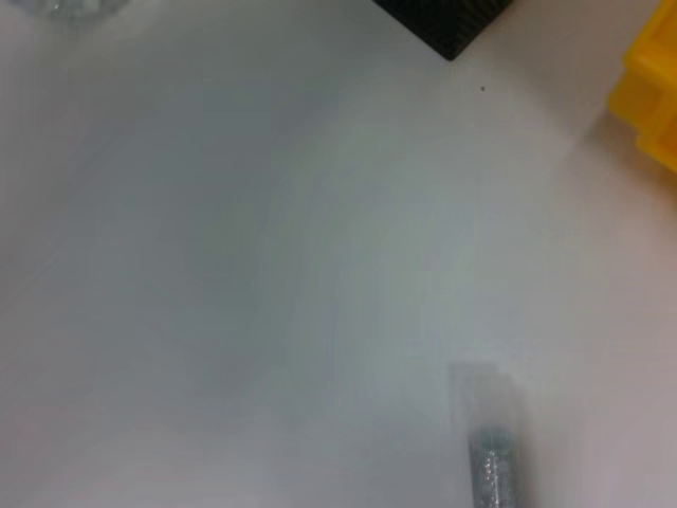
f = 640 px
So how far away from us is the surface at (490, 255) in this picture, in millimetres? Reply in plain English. The surface at (490, 255) appears at a camera distance of 207 mm.
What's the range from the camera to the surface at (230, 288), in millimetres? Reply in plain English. The estimated depth of the surface at (230, 288) from the camera is 210 mm.
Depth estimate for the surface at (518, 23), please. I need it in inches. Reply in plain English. From the lens, the surface at (518, 23) is about 8.9 in away.
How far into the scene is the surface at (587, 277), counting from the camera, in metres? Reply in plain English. The surface at (587, 277) sits 0.203 m from the camera.
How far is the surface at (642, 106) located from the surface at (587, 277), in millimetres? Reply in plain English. The straight-line distance between the surface at (642, 106) and the surface at (587, 277) is 57 mm.
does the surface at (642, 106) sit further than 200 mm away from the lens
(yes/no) no
